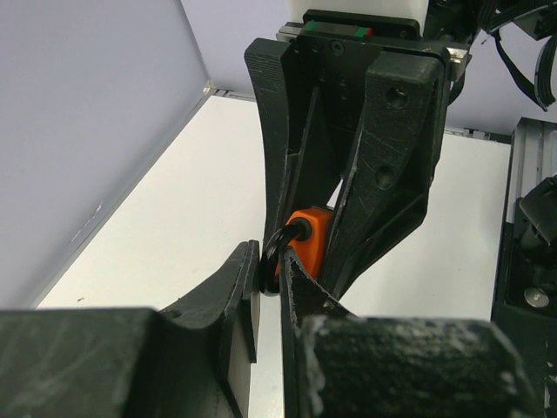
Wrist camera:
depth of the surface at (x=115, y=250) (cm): 62.0
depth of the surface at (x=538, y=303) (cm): 47.1
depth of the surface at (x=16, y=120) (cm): 52.6
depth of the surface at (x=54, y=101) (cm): 57.1
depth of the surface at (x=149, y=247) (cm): 61.4
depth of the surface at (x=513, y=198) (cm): 56.9
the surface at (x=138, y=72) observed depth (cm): 71.4
